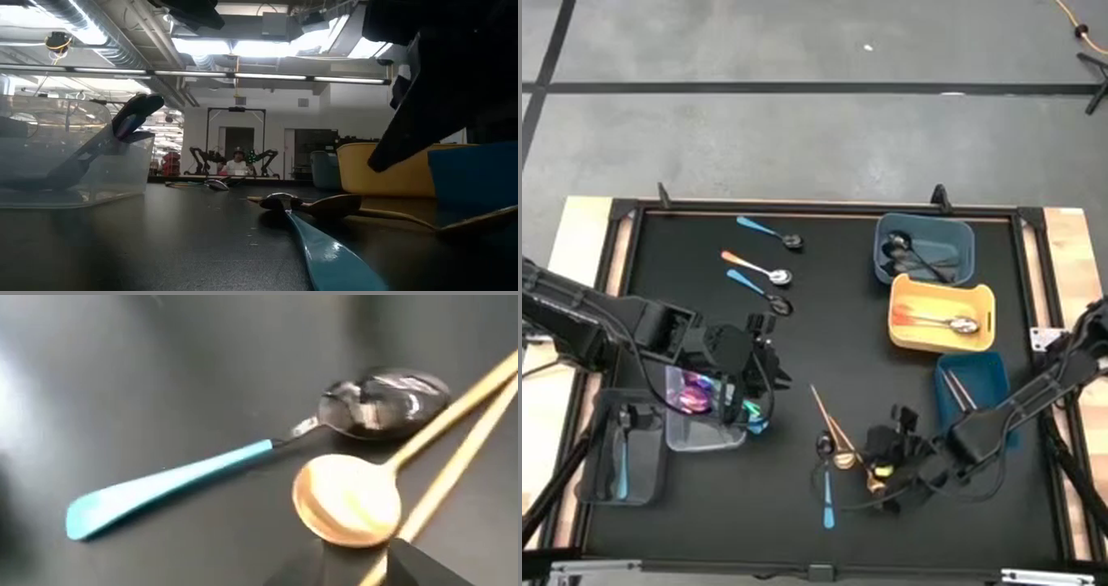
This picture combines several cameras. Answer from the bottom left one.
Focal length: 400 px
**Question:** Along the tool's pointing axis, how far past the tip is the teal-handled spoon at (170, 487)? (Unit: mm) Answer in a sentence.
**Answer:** The remaining forward travel before the fingers are even with the teal-handled spoon at (170, 487) is 61 mm.

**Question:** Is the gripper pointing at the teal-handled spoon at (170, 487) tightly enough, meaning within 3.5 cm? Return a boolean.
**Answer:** false

